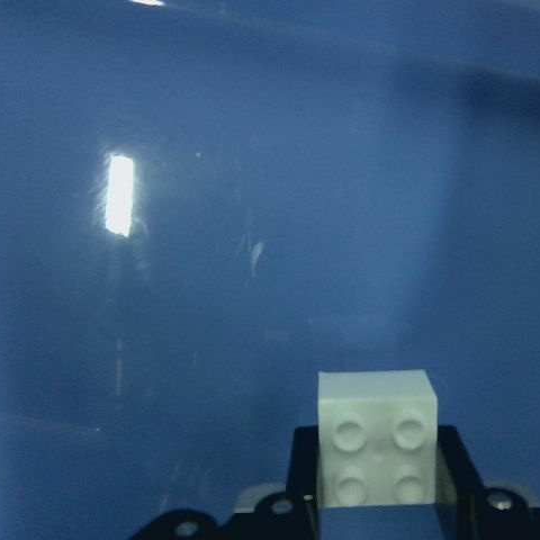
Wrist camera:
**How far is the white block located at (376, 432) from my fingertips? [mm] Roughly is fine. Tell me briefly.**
26 millimetres, roughly.

